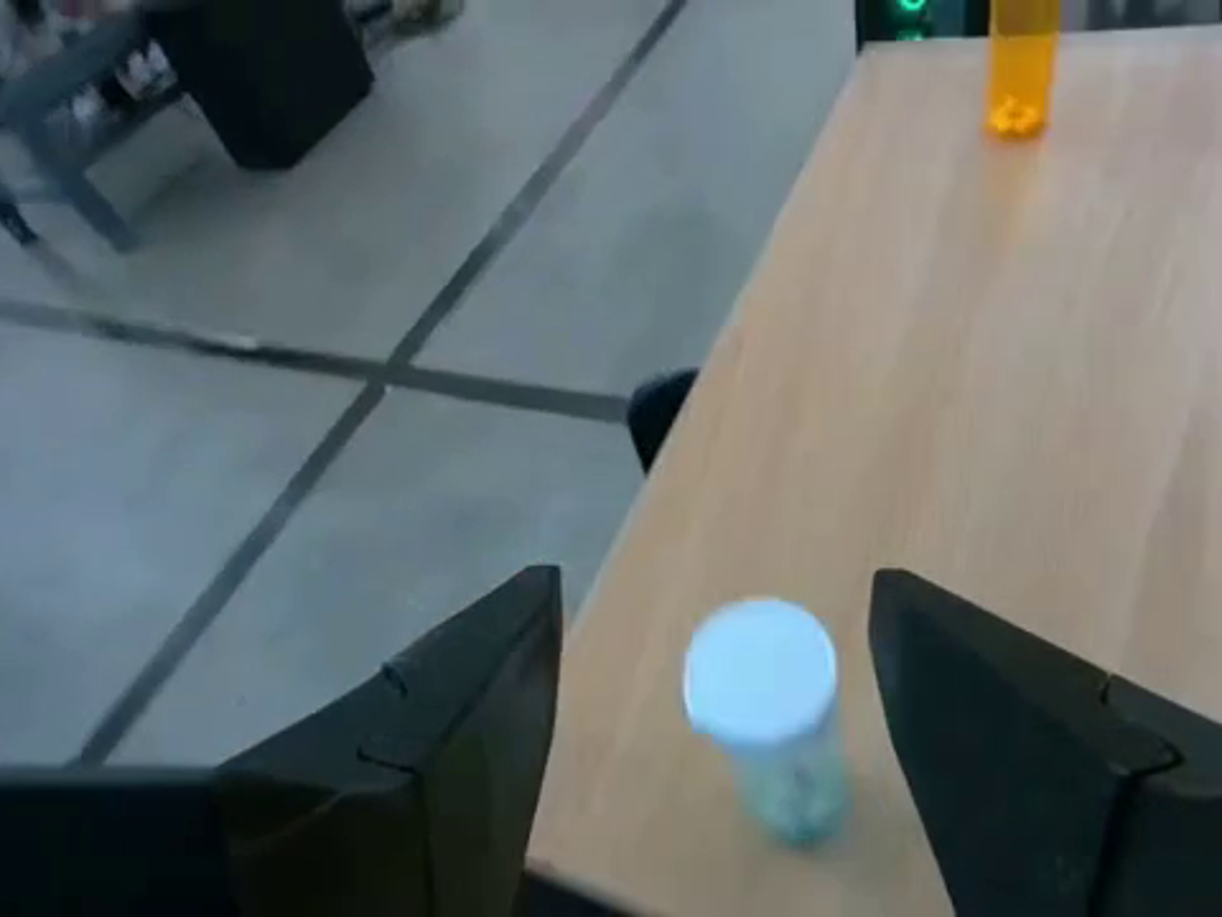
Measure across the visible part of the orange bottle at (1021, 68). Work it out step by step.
True span ≈ 2.2 cm
Edges: (991, 67), (1052, 70)
Apparent span = √((1052 - 991)² + (70 - 67)²) = 61 px
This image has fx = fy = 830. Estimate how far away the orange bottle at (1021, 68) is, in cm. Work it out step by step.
Distance = focal length · true span / apparent span = 830 · 2.2 / 61 = 29.9 cm
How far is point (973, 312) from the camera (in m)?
0.256
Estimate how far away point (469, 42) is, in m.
3.085
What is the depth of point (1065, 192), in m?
0.282
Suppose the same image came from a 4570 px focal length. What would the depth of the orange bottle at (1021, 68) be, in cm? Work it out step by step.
Distance = focal length · true span / apparent span = 4570 · 2.2 / 61 = 164.8 cm
